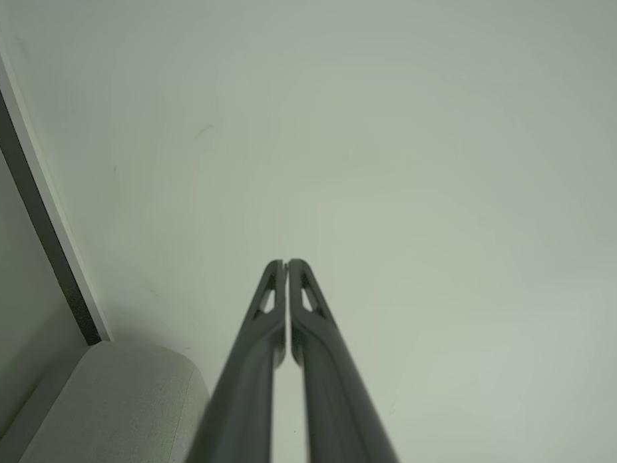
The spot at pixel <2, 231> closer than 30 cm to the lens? No.
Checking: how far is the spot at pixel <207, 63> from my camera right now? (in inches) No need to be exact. About 20 in.
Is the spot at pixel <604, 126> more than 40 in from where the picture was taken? No.
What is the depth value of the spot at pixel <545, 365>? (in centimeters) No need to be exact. About 89 cm.
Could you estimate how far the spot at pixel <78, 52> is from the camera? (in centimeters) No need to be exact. About 48 cm.
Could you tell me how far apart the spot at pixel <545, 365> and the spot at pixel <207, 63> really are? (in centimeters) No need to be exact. About 107 cm.
